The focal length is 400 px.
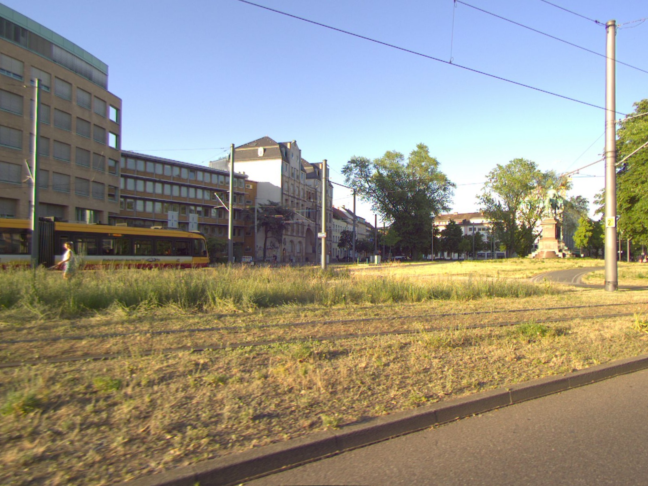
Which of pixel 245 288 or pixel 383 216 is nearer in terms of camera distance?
pixel 245 288

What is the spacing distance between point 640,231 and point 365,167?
4267 centimetres

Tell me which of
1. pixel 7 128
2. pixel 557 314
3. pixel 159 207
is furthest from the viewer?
pixel 159 207

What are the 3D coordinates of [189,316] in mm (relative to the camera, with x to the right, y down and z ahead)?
(-2697, 1413, 8040)

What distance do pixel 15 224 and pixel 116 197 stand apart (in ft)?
111

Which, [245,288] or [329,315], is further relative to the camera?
[245,288]

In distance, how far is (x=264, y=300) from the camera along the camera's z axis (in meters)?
10.0

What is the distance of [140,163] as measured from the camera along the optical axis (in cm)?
6444

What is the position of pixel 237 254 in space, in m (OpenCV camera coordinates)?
(-15.44, 2.06, 71.19)

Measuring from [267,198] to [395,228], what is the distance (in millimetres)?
25349

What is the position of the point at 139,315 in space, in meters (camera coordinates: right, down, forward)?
(-3.66, 1.39, 7.93)

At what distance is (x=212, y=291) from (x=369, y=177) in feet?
217

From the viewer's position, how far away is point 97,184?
5240 cm

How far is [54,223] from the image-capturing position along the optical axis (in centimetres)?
2571

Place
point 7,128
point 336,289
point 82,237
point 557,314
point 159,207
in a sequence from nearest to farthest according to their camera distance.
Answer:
1. point 557,314
2. point 336,289
3. point 82,237
4. point 7,128
5. point 159,207

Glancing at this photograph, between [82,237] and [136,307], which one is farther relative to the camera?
[82,237]

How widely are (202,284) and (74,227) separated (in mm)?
22038

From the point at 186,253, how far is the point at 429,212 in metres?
50.4

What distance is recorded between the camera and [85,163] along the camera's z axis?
165 feet

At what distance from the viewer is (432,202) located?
78.9m

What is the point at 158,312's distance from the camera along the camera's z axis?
8263mm

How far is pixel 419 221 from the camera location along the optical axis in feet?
240

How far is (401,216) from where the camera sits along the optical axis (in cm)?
7251
